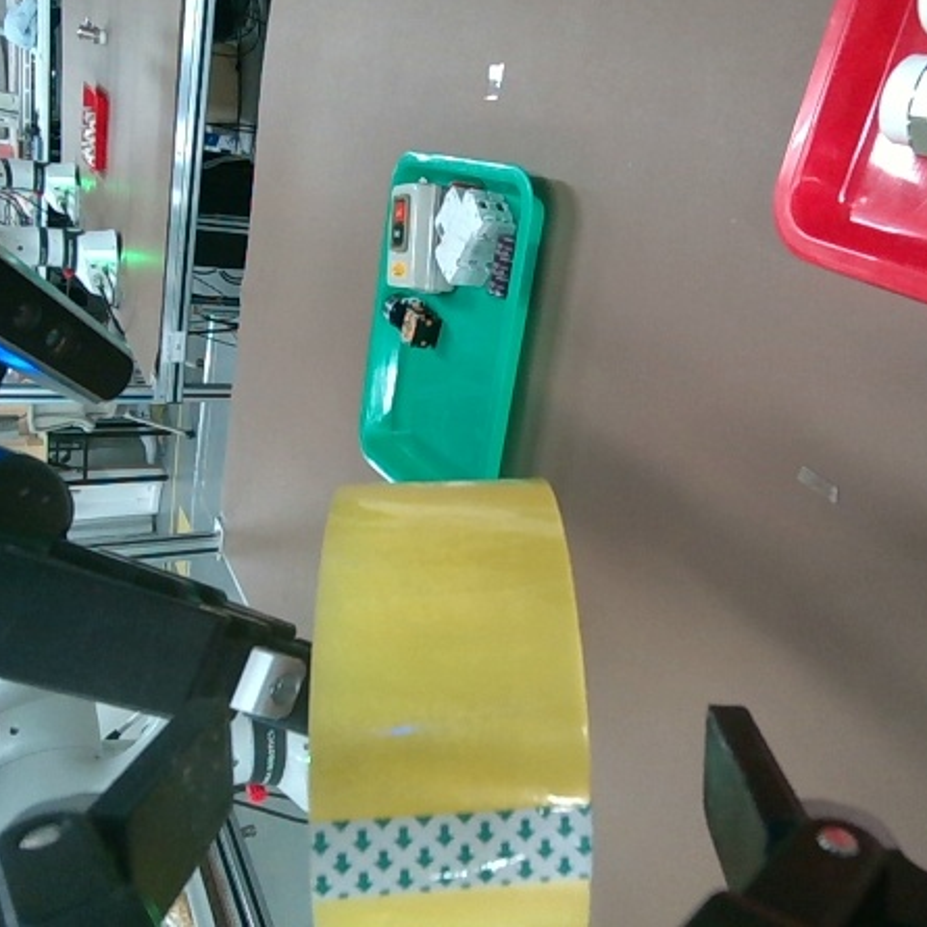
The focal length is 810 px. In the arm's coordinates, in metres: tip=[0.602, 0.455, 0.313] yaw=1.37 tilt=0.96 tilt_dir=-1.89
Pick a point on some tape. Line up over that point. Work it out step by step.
Tape: at (453, 680)
Going straight down, the gripper lands at: (477, 723)
Error right in the picture ≈ 0.001 m
Error up in the picture ≈ 0.010 m
Picture right, in the arm's axes = (cos(yaw), sin(yaw)) = (cos(1.37), sin(1.37)) = (0.199, 0.980)
Picture up, in the arm's axes = (-sin(yaw), cos(yaw)) = (-0.980, 0.199)
Move = error right · picture right + error up · picture up = 0.001 · (0.199, 0.980) + 0.010 · (-0.980, 0.199) = (-0.010, 0.003) m
Target = tip + move = (0.602, 0.455) + (-0.010, 0.003) = (0.592, 0.458) m
Distance to move = √((-0.010)² + 0.003²) = 0.010 m
Lined up to begin with (within 0.02 m)? 0.010 < 0.02, so yes
